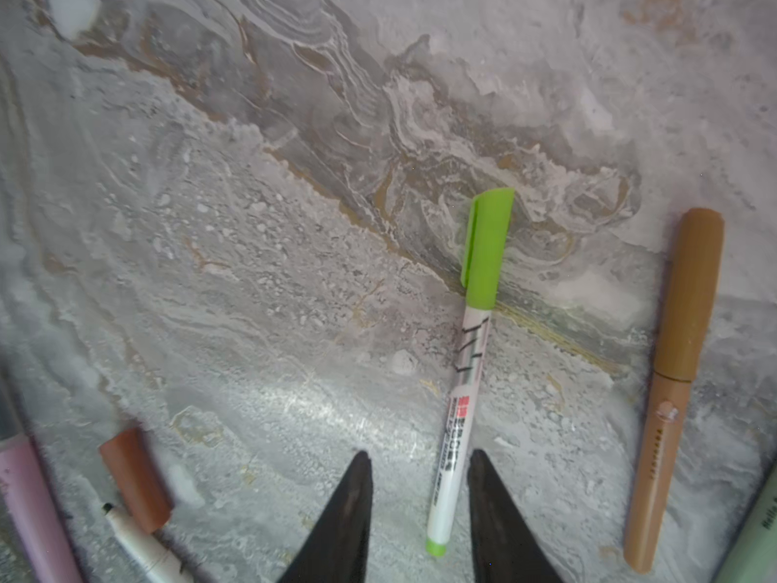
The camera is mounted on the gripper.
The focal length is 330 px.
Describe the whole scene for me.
Several pens or markers are spread over a grey and brown surface with a marble-like pattern. A white one with a bright green cap lies near the middle, with a tan one to its right and a brown cap at the lower left. Two dark gripper fingers reach in from the bottom edge.
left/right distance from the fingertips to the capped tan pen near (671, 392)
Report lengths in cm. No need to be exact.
right 10
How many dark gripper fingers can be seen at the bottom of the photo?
Two
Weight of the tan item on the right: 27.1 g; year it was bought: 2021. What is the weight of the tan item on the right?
27.1 g
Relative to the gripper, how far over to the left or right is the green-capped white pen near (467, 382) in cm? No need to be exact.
right 2
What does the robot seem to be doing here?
Reaching for a pen
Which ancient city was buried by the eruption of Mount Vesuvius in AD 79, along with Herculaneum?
Pompeii was buried by that eruption.
